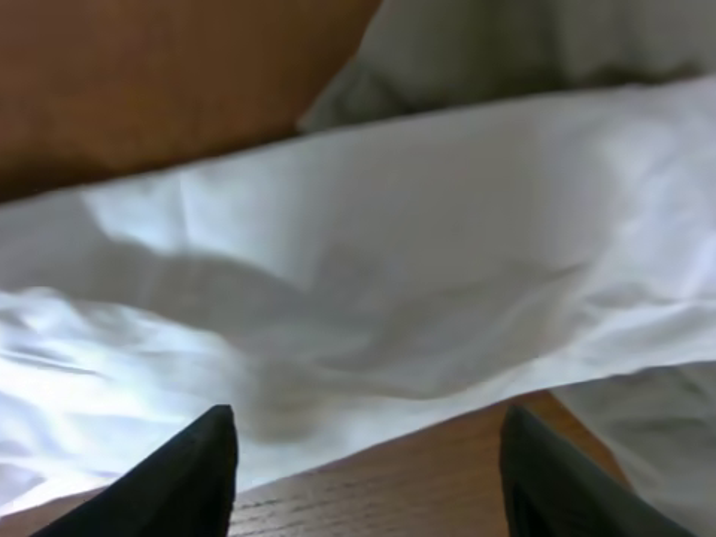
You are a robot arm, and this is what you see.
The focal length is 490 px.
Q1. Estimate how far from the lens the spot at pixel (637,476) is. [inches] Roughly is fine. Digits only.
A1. 6

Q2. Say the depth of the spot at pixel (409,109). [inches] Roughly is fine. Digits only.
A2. 7

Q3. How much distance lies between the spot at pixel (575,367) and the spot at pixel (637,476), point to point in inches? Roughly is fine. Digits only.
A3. 2

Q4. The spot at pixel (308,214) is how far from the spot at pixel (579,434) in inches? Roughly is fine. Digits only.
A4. 5

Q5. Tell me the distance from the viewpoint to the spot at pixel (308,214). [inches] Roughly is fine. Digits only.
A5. 6

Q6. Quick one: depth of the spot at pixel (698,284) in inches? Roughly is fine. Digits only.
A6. 6

